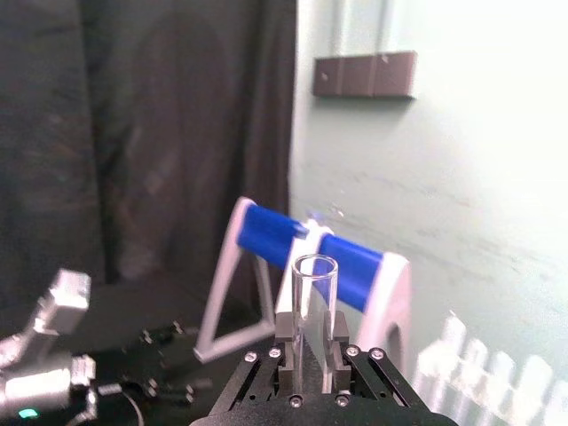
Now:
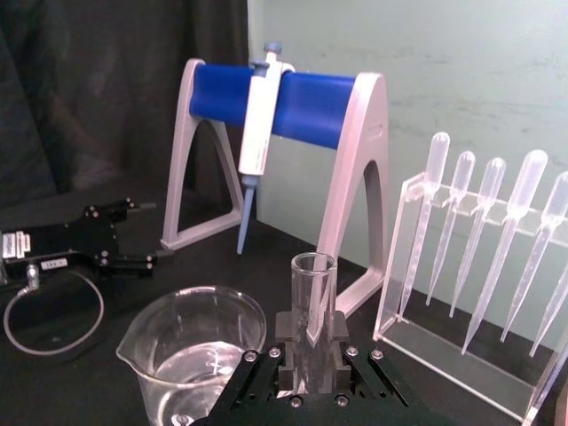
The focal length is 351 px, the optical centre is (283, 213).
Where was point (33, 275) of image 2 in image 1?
[92, 402]
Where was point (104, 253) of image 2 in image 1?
[152, 382]
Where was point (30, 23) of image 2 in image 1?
[116, 147]
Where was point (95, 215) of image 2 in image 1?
[148, 341]
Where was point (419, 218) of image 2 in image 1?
[435, 389]
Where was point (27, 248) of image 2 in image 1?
[93, 376]
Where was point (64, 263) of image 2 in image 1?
[117, 388]
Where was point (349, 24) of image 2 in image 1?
[382, 159]
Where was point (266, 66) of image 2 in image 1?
[307, 232]
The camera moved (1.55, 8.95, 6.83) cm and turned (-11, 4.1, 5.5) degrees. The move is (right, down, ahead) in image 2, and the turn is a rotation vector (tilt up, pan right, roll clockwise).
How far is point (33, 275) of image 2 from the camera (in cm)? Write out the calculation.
In image 1: (92, 402)
Lens distortion: small
With the camera's turn undone = (92, 402) rotated by (11, -4.1, -5.5) degrees = (91, 345)
Disparity in y = 345 - 275 = 70 px
Pixels from centre = 345 - 213 = 132 px
Depth = (focal length * move down - pixels from centre * move ahead) / disparity = (351 * 8.95 - 132 * 6.83) / 70 = (3141.45 - 901.56) / 70 = 2239.89 / 70 = 32.0 cm
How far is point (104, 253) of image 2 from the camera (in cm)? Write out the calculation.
In image 1: (152, 382)
Lens distortion: small
With the camera's turn undone = (152, 382) rotated by (11, -4.1, -5.5) degrees = (146, 321)
Disparity in y = 321 - 253 = 68 px
Pixels from centre = 321 - 213 = 108 px
Depth = (focal length * move down - pixels from centre * move ahead) / disparity = (351 * 8.95 - 108 * 6.83) / 68 = (3141.45 - 737.64) / 68 = 2403.81 / 68 = 35.4 cm
